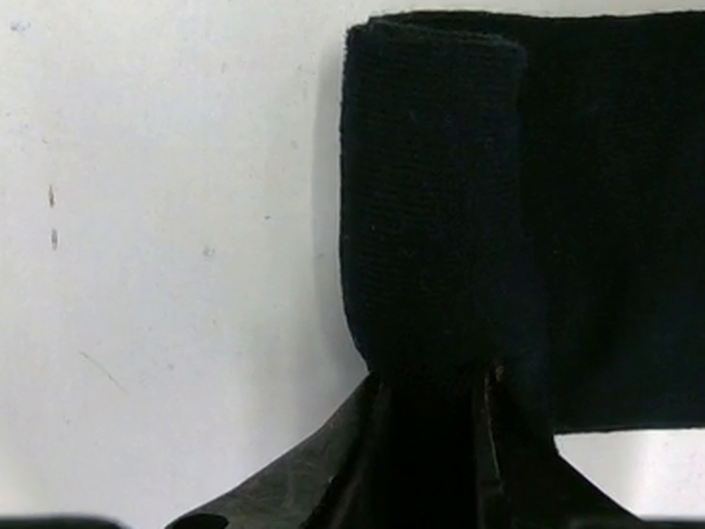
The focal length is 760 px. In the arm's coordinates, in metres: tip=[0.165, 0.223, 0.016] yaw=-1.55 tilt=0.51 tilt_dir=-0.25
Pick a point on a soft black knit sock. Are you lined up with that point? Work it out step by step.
Soft black knit sock: at (686, 217)
Going straight down, the gripper lands at: (434, 382)
Error right in the image ≈ 0.050 m
Error up in the image ≈ 0.031 m
Image right, in the arm's axes = (cos(yaw), sin(yaw)) = (cos(-1.55), sin(-1.55)) = (0.021, -1.000)
Image up, in the arm's axes = (-sin(yaw), cos(yaw)) = (1.000, 0.021)
Move = error right × image right + error up × image up = 0.050 × (0.021, -1.000) + 0.031 × (1.000, 0.021) = (0.032, -0.049) m
Target = tip + move = (0.165, 0.223) + (0.032, -0.049) = (0.197, 0.174) m
Length of the move = √(0.032² + (-0.049)²) = 0.059 m
Lined up (within 0.02 m)? 0.059 ≥ 0.02, so no
